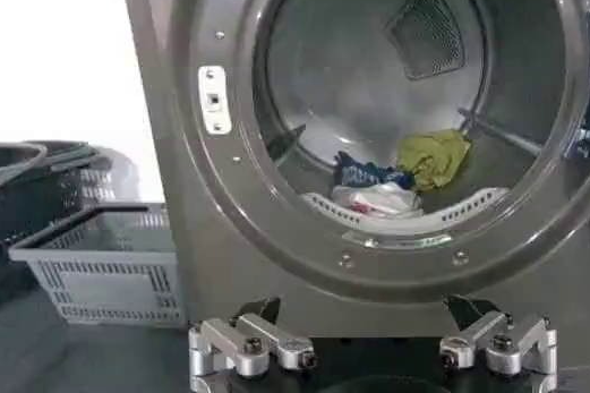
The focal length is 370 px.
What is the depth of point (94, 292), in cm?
14.9
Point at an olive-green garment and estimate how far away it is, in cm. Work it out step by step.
Position in the image: (430, 162)
Edges: (399, 166), (466, 155)
Size in pixels = √((466 - 399)² + (166 - 155)²) = 68 px
Actual size ≈ 3.3 cm
Depth = focal length × actual size / size in pixels = 370 × 3.3 / 68 = 18.0 cm
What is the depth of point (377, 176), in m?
0.186
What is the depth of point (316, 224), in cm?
9.6
